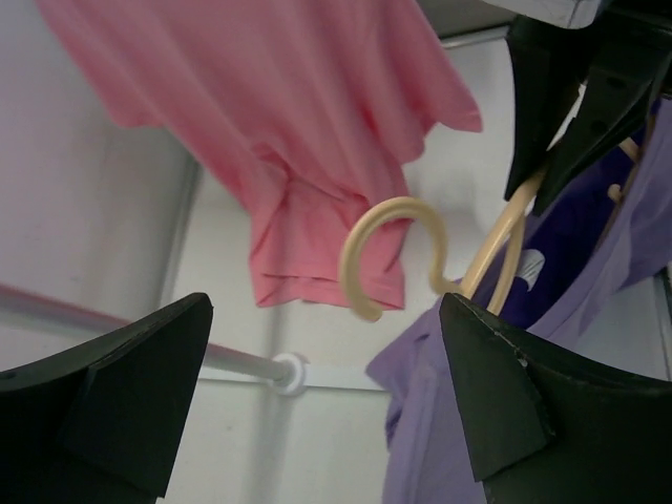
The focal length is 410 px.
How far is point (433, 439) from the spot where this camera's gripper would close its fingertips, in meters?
0.14

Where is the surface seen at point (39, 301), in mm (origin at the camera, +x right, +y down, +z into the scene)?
(-194, 29, 263)

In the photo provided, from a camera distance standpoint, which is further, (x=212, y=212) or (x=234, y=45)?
(x=212, y=212)

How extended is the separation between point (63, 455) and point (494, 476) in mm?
92

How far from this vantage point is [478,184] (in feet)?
1.91

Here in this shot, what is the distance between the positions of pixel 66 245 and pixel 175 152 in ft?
0.96

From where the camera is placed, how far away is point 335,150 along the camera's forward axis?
0.51 metres

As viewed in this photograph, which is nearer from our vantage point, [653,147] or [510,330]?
[510,330]

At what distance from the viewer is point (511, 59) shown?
192mm

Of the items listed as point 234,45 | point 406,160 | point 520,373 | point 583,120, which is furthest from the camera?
point 406,160

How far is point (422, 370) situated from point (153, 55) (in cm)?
45.8

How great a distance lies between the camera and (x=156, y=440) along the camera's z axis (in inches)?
4.24

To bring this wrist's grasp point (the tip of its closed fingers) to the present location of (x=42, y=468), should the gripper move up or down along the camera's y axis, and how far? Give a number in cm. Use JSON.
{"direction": "down", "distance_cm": 2.0}

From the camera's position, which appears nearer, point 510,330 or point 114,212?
point 510,330

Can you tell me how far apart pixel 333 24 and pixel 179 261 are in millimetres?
508

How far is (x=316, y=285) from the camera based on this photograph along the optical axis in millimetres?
606

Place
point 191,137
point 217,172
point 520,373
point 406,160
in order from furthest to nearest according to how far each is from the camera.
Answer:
point 217,172, point 191,137, point 406,160, point 520,373

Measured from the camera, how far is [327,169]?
56.0cm

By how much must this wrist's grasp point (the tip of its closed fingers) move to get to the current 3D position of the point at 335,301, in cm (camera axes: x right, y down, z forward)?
(0.1, 4.7, 44.3)

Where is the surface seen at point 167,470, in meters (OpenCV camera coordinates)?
(-0.048, 0.060, 0.115)

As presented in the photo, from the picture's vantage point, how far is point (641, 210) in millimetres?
345

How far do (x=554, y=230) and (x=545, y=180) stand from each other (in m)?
0.07

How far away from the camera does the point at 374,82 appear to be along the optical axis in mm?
398

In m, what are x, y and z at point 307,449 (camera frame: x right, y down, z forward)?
(-0.042, 0.253, 0.538)

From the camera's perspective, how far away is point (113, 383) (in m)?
0.09

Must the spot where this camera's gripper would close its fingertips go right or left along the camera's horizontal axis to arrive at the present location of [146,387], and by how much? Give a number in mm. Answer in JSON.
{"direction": "left", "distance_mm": 43}

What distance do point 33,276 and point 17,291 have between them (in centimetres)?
37.1
